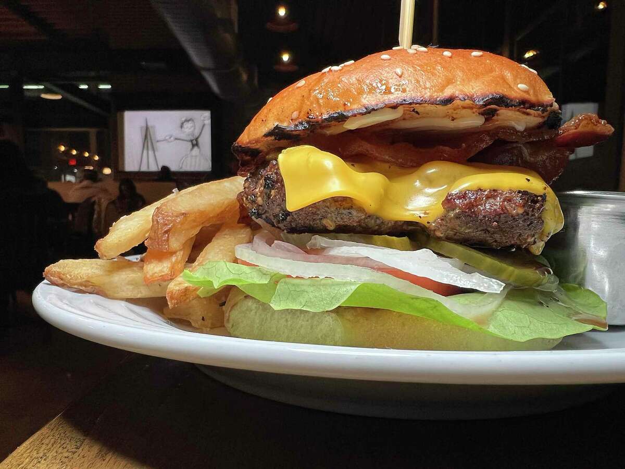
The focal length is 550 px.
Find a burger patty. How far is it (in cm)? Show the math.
Position in the image: (451, 225)
Endpoints: (241, 202), (541, 222)
Size in the image = sqrt((541 - 241)**2 + (222 - 202)**2) = 301 px
Real size ~ 10.3 cm
Depth = focal length * real size / size in the image = 550 * 10.3 / 301 = 18.8 cm
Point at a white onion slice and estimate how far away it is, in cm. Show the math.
Position in the image: (368, 277)
Endpoints: (235, 252), (497, 307)
Size in the image = sqrt((497 - 235)**2 + (307 - 252)**2) = 268 px
Real size ~ 8.9 cm
Depth = focal length * real size / size in the image = 550 * 8.9 / 268 = 18.3 cm
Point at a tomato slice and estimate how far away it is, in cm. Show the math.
Position in the image: (405, 275)
Endpoints: (237, 259), (460, 288)
Size in the image = sqrt((460 - 237)**2 + (288 - 259)**2) = 225 px
Real size ~ 7.8 cm
Depth = focal length * real size / size in the image = 550 * 7.8 / 225 = 19.1 cm
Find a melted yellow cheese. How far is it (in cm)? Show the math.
Position in the image: (403, 185)
Endpoints: (283, 175), (555, 197)
Size in the image = sqrt((555 - 283)**2 + (197 - 175)**2) = 273 px
Real size ~ 9.3 cm
Depth = focal length * real size / size in the image = 550 * 9.3 / 273 = 18.7 cm
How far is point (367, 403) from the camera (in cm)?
16.3
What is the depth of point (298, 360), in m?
0.136
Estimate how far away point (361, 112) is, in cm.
18.5
